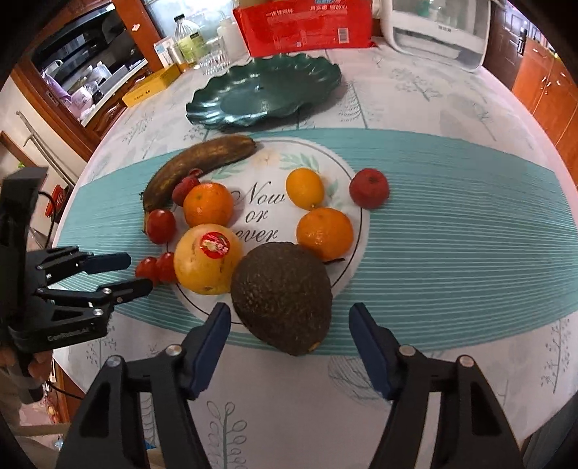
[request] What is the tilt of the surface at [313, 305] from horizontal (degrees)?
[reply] 37
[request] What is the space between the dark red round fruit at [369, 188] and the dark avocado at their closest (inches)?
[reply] 2.7
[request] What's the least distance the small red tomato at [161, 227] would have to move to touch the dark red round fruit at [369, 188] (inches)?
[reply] 6.5
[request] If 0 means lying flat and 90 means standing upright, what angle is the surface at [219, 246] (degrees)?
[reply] 43
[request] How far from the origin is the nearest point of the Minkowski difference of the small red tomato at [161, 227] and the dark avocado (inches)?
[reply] 4.2
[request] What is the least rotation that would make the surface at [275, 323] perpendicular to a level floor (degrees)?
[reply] 58
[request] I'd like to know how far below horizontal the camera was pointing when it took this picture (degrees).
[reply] 63
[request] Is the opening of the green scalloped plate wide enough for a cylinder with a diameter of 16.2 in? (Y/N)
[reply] N.
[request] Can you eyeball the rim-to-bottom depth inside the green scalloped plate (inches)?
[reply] 0.7
